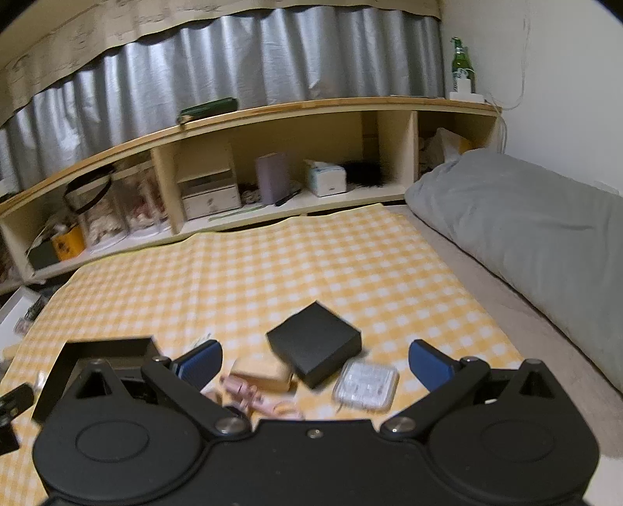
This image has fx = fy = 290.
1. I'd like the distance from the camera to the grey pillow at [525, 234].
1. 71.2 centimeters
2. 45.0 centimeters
2
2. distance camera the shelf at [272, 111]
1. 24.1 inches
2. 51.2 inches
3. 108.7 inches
1
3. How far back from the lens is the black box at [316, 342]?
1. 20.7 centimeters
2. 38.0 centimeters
2
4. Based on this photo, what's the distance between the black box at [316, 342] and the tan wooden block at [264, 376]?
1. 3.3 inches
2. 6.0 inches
1
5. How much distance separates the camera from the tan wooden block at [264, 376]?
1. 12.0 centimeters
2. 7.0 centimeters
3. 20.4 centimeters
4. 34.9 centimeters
4
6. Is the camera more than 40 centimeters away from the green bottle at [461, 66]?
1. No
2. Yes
2
